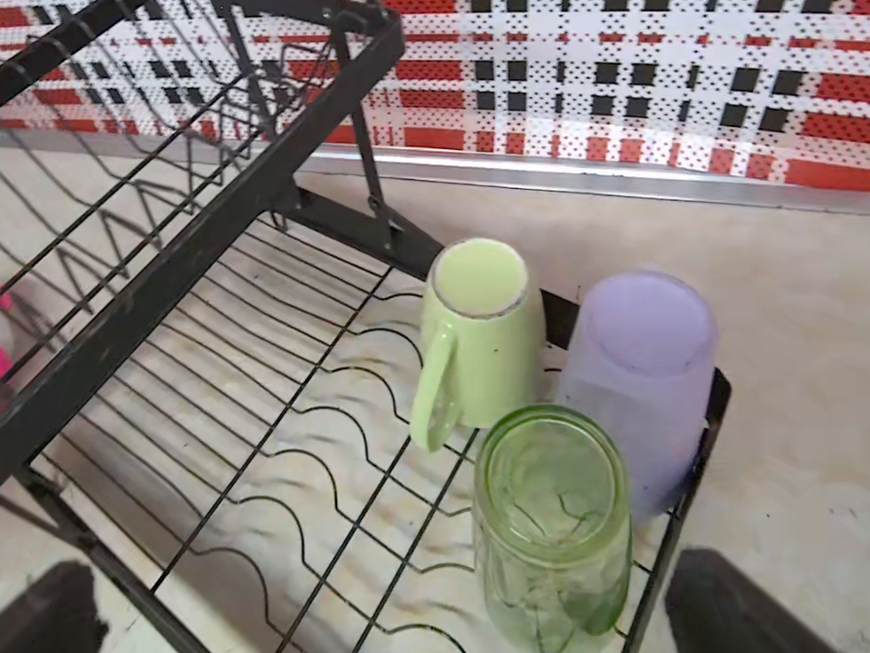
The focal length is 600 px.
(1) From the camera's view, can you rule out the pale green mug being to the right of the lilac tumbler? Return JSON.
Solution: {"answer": "yes"}
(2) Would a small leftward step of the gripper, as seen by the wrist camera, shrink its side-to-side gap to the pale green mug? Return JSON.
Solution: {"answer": "no"}
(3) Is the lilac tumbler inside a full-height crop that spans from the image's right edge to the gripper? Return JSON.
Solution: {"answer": "yes"}
